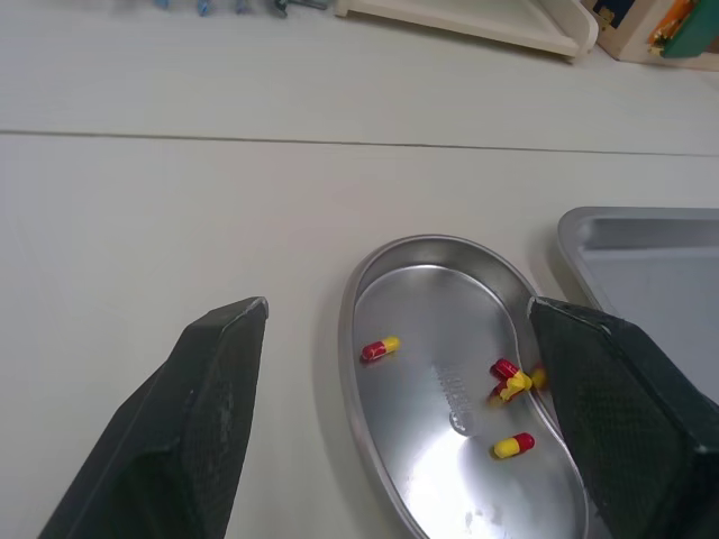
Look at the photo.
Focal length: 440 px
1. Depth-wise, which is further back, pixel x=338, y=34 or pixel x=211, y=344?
Pixel x=338, y=34
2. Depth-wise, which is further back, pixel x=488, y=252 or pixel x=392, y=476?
Pixel x=488, y=252
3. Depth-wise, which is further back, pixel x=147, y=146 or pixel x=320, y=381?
Pixel x=147, y=146
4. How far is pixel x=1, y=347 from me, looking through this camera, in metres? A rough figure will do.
0.19 m
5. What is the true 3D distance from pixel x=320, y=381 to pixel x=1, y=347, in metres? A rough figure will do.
0.14 m
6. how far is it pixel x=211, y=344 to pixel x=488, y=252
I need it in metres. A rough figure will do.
0.21 m
